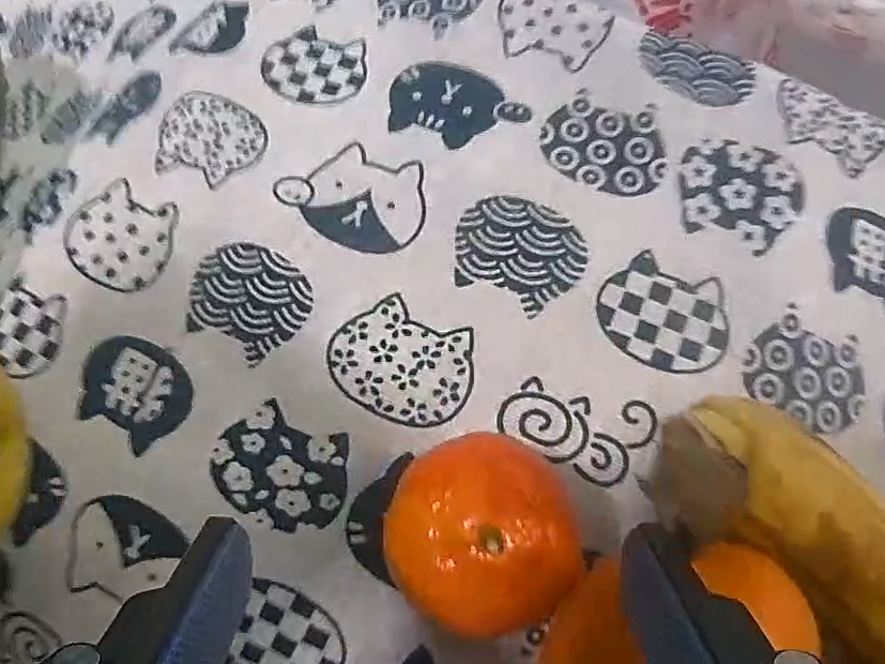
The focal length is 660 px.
Prompt: Hit the banana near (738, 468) sideways toward the nearest side edge of the frame. Which way is that, right or left?
Response: Right.

Prompt: Suppose someone exchanges the positions of the orange near (484, 551) and the banana; where would the banana sit relative to the orange near (484, 551) in the photo, right or left?
Response: Left.

